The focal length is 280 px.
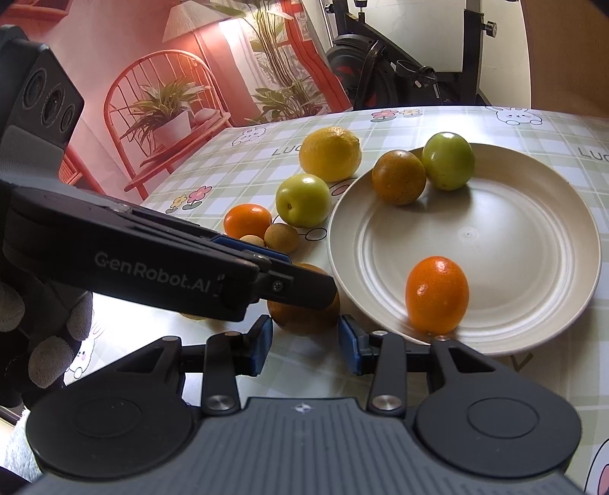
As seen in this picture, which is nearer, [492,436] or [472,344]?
[492,436]

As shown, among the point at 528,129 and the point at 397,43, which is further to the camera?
the point at 397,43

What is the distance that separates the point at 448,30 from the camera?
78.6cm

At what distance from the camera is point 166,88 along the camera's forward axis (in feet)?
2.374

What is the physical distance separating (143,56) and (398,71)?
0.788 metres

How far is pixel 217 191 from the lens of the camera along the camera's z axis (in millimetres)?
367

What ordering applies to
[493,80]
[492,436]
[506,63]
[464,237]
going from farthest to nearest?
[493,80]
[506,63]
[464,237]
[492,436]

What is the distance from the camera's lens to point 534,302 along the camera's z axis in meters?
0.120

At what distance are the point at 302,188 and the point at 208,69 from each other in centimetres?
86.6

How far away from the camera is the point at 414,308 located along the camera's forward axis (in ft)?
0.438

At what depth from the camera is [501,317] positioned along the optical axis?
12.6 centimetres

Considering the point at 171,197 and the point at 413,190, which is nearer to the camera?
the point at 413,190

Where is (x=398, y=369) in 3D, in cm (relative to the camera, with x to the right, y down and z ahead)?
(2.6, 3.2, 7.0)

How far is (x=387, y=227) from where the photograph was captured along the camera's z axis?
20.8cm

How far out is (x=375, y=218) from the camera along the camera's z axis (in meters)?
0.216

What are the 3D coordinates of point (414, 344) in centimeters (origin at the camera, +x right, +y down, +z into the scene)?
(4.0, 3.3, 9.3)

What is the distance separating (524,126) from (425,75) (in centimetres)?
55.6

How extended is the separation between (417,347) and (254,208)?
186mm

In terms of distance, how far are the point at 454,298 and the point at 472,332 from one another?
2.9 centimetres

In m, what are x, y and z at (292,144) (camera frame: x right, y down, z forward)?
(-0.015, -0.154, 0.388)

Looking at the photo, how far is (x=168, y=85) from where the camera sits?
72.2 centimetres

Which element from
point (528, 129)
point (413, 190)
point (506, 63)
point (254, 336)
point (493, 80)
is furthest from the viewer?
point (493, 80)

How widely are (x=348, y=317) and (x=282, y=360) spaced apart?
0.056 meters
